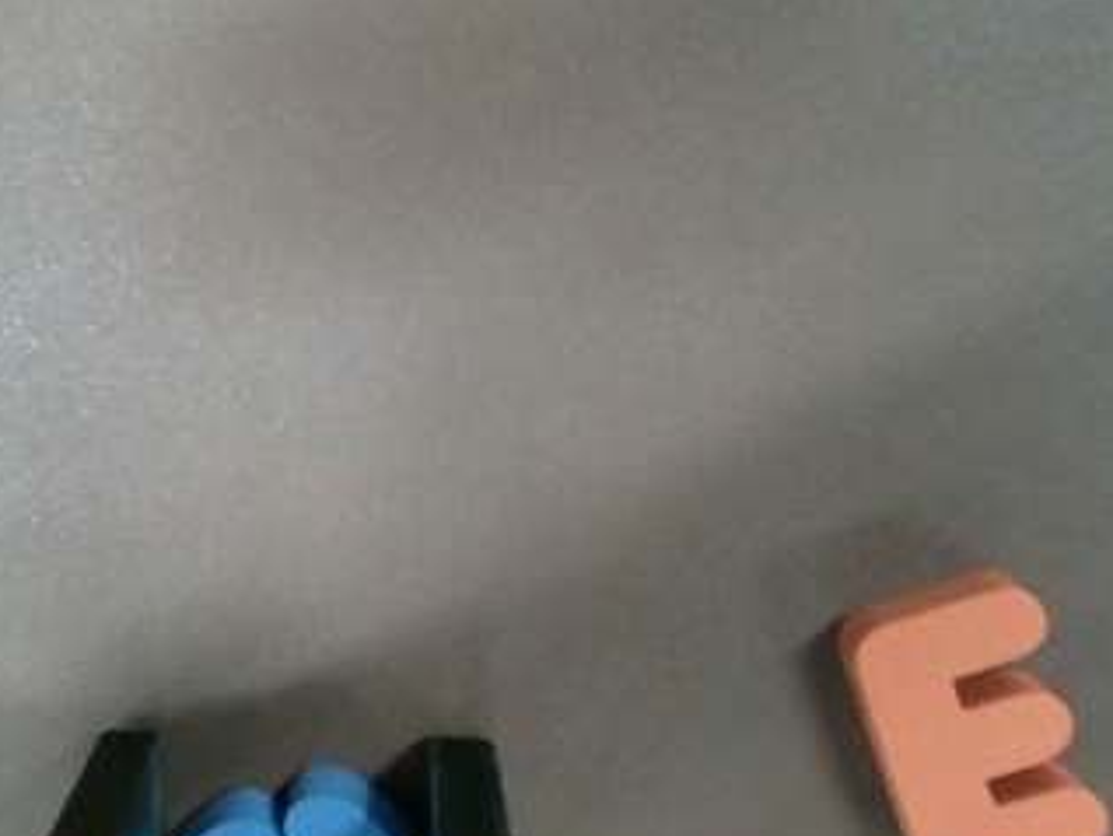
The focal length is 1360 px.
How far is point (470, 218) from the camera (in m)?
0.150
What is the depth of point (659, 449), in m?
0.152
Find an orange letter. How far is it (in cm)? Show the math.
Location: (971, 736)
Edge pixels: (879, 760), (1059, 703)
Apparent size = sqrt((1059 - 879)^2 + (760 - 703)^2) = 189 px
True size: about 2.0 cm
Distance from the camera = focal length * true size / apparent size = 1360 * 2.0 / 189 = 14.4 cm
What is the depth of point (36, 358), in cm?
15.4
